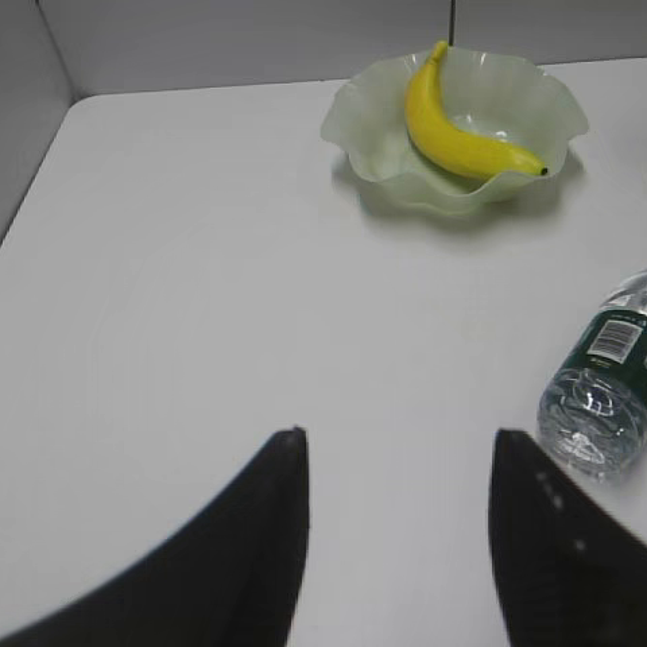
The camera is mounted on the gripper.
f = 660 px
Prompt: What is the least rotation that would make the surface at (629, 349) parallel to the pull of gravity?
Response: about 87 degrees

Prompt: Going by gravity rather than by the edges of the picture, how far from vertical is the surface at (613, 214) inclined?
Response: about 90 degrees

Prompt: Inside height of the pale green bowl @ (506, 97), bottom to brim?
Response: about 0.051m

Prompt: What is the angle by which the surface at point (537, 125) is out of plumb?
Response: about 36 degrees

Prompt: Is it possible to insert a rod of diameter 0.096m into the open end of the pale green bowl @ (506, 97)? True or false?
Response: true

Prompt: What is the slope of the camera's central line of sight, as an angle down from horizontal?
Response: about 48 degrees

